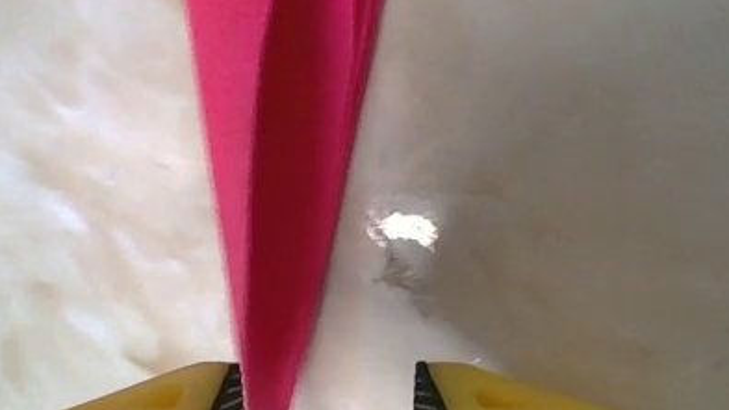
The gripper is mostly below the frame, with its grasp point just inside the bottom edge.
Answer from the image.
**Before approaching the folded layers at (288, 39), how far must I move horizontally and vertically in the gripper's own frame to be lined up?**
0.2in to the left, then 1.4in up

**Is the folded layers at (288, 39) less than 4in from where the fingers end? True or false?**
true

